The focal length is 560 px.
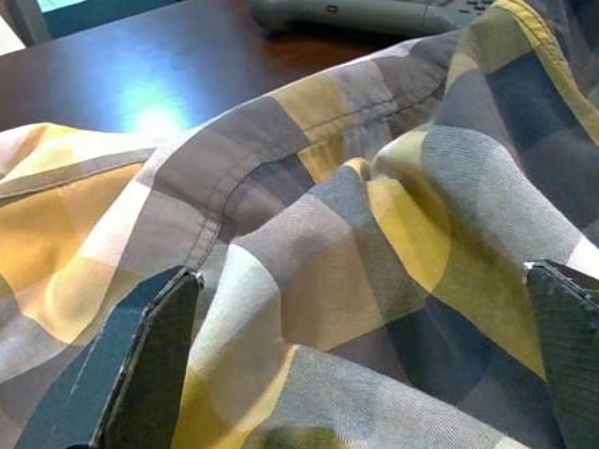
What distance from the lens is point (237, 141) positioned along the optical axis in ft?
0.806

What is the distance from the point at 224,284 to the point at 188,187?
0.070m

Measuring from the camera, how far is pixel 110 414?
0.233 feet

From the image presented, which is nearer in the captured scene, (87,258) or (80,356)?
(80,356)

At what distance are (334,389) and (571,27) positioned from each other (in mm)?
207

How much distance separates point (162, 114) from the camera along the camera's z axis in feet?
1.381

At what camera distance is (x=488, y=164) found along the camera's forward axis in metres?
0.176

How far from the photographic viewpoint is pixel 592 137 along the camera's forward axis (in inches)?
8.63

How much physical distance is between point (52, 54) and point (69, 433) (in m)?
0.529

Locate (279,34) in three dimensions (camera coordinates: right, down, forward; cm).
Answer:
(-1.9, -17.8, 52.2)

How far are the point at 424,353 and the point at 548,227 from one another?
56mm

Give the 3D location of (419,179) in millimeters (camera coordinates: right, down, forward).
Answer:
(45, -17, 207)

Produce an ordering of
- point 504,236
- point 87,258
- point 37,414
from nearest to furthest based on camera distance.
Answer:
point 37,414, point 504,236, point 87,258

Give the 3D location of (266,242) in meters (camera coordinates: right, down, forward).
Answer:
(-0.011, 0.006, 0.188)

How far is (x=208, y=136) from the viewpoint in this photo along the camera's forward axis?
244 mm

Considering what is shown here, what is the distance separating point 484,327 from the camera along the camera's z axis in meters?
0.171

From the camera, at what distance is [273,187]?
23.7cm

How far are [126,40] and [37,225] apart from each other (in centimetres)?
34.4

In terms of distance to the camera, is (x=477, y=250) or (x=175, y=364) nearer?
(x=175, y=364)

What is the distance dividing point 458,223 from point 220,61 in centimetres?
34.8

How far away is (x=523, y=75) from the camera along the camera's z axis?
22.6cm

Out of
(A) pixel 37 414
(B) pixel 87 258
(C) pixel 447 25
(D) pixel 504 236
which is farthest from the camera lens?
(C) pixel 447 25
